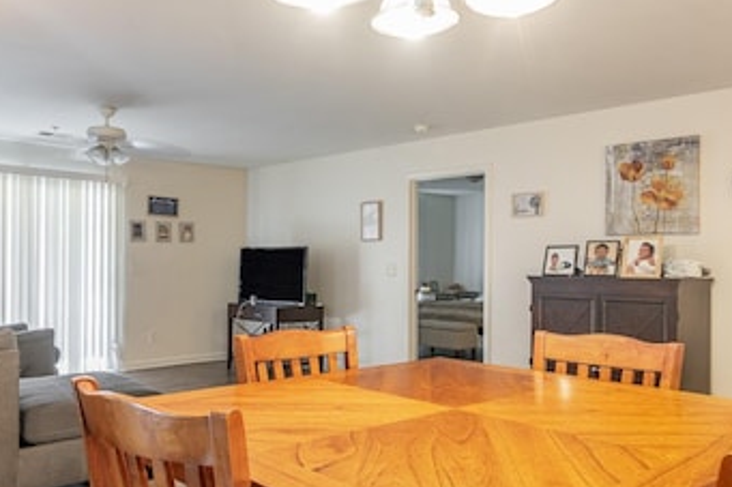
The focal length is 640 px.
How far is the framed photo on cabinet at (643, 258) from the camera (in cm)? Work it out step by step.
Opposite edges: (621, 259), (662, 259)
Actual size ≈ 26.0 cm
Size in the image = 662 − 621 = 41 px
Depth = focal length × actual size / size in the image = 640 × 26.0 / 41 = 405.9 cm
